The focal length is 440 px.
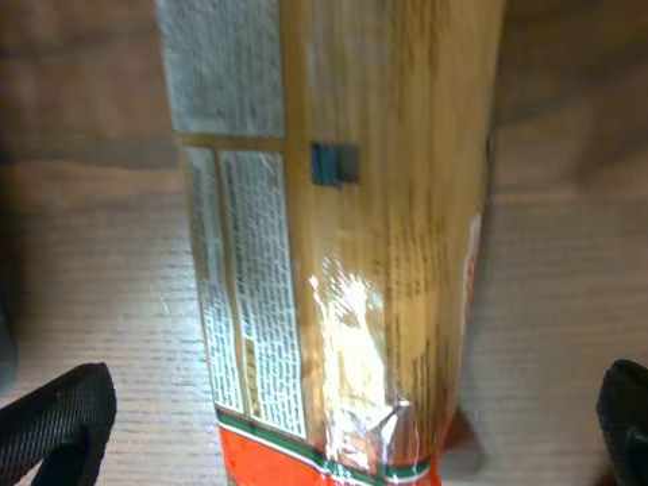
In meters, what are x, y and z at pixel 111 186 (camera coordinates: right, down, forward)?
(-0.069, -0.018, 0.149)

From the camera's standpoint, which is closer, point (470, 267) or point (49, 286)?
point (470, 267)

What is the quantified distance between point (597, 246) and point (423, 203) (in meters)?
0.071

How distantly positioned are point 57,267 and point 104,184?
3.9cm

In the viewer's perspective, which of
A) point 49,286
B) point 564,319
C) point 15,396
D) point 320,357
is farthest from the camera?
point 15,396

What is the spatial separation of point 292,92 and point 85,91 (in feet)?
0.281

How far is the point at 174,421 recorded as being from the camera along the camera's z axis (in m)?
0.180

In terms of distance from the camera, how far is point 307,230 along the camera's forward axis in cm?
9.6

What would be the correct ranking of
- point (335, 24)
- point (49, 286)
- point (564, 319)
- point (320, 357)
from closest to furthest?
point (335, 24) → point (320, 357) → point (564, 319) → point (49, 286)

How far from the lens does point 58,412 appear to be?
0.268ft

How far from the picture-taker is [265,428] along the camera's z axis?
4.85 inches

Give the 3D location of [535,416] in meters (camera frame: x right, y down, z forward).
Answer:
(0.076, 0.063, 0.151)

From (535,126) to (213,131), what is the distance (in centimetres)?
8.7

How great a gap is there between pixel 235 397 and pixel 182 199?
0.065m

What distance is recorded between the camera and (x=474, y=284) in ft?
0.453

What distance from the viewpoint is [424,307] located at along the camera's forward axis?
0.335 feet

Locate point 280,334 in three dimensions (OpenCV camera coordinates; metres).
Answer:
(-0.010, 0.022, 0.109)

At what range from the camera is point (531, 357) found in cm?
14.4

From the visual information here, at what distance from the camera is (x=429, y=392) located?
0.111m

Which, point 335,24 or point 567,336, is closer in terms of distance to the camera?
point 335,24

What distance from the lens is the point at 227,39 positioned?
0.304 ft

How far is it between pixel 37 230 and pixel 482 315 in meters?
0.155

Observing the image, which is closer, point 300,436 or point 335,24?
point 335,24
